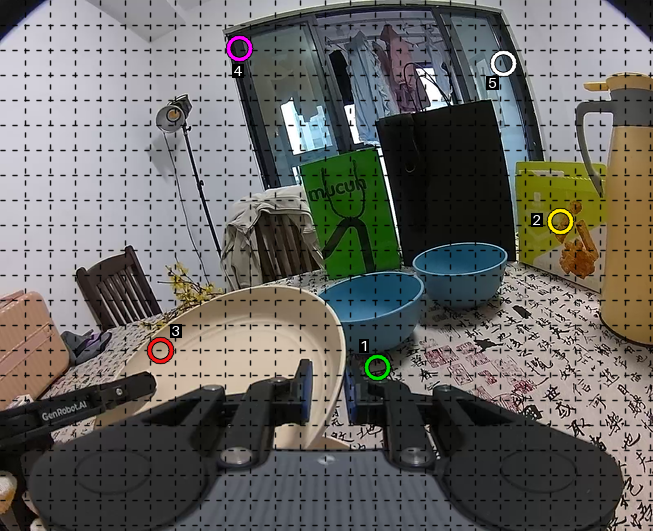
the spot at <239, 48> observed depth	66 inches
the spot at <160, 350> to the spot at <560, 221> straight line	23 inches
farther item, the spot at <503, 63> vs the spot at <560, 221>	the spot at <503, 63>
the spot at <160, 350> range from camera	9 inches
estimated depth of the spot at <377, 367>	15 inches
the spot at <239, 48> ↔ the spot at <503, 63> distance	90 inches
